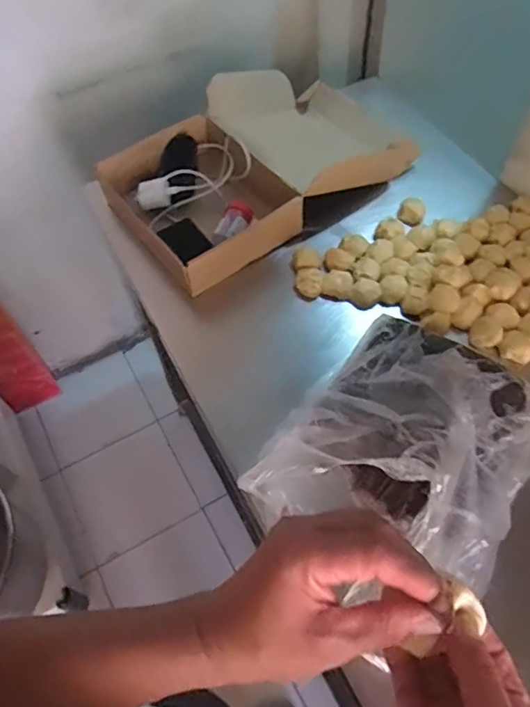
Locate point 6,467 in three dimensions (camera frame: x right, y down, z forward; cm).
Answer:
(-55.9, 24.6, 117.8)

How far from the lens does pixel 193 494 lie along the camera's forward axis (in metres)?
1.42

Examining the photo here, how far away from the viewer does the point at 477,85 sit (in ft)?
3.68

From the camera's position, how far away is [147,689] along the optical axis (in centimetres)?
31.7

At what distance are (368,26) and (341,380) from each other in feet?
3.06

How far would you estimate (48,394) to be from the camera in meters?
1.61

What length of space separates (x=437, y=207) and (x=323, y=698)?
3.378ft

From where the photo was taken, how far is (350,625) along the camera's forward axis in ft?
0.99

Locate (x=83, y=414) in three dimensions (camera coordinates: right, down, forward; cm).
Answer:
(-52.6, 17.7, 158.2)

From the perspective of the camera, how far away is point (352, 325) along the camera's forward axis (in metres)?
0.74

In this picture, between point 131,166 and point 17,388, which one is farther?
point 17,388

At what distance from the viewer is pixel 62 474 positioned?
151.0cm

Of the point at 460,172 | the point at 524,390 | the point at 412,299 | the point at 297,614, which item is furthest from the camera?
the point at 460,172

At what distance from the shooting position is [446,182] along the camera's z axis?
3.050ft

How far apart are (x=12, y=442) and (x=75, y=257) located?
50.3cm

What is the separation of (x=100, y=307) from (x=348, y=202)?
36.84 inches

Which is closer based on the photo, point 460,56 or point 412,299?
point 412,299

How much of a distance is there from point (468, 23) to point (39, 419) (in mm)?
1491

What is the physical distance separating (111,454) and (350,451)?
1.09m

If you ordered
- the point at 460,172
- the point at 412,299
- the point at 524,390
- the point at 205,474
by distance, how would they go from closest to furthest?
the point at 524,390 → the point at 412,299 → the point at 460,172 → the point at 205,474

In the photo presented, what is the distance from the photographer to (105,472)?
1510 mm

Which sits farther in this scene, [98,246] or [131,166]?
[98,246]

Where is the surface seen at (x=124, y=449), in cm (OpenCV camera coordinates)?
(-39.7, 27.2, 153.7)
